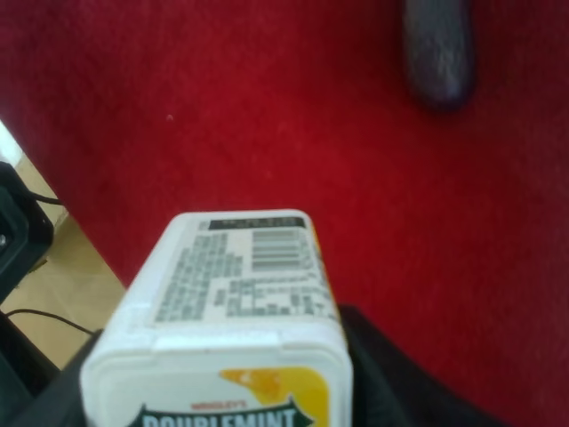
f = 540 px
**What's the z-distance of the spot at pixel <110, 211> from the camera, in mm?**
349 millimeters

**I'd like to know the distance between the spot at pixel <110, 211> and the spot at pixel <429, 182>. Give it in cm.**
19.8 centimeters

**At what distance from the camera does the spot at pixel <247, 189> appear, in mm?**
323 millimeters

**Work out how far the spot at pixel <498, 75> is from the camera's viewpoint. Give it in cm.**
29.6 centimeters

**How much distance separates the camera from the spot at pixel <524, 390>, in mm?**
310 millimeters

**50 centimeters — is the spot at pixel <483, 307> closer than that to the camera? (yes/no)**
yes

